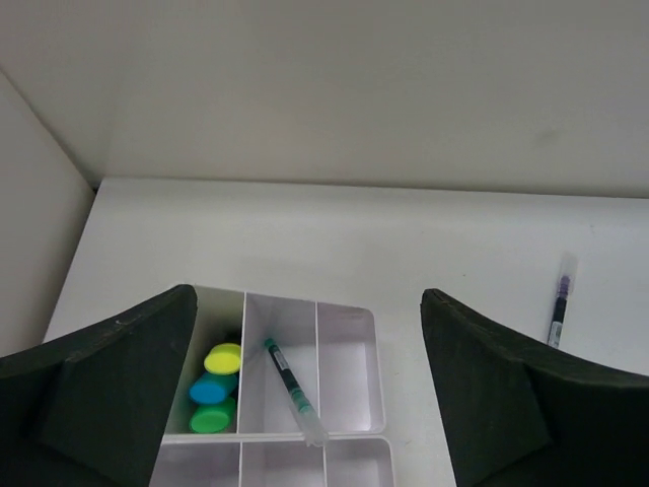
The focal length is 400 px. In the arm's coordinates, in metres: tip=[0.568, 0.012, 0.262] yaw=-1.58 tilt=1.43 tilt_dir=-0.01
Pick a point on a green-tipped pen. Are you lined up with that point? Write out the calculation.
Green-tipped pen: at (293, 390)
Where the gripper would land, going straight down: (308, 406)
Offset right in the picture ≈ -0.011 m
Offset up in the picture ≈ 0.000 m
Picture right, in the arm's axes = (cos(yaw), sin(yaw)) = (cos(-1.58), sin(-1.58)) = (-0.009, -1.000)
Picture up, in the arm's axes = (-sin(yaw), cos(yaw)) = (1.000, -0.009)
Move = offset right * picture right + offset up * picture up = -0.011 * (-0.009, -1.000) + 0.000 * (1.000, -0.009) = (0.000, 0.011) m
Target = tip + move = (0.568, 0.012) + (0.000, 0.011) = (0.568, 0.023) m
Length of the move = sqrt(0.000^2 + 0.011^2) = 0.011 m
Lined up (within 0.02 m)? 0.011 < 0.02, so yes
